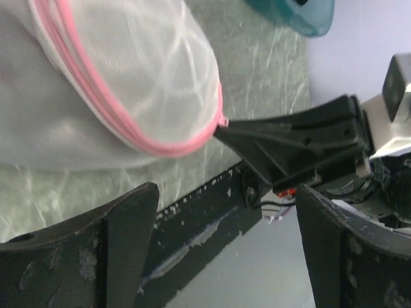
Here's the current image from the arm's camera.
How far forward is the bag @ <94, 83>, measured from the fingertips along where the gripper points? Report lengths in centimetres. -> Close to 4.0cm.
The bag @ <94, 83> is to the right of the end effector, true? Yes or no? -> no
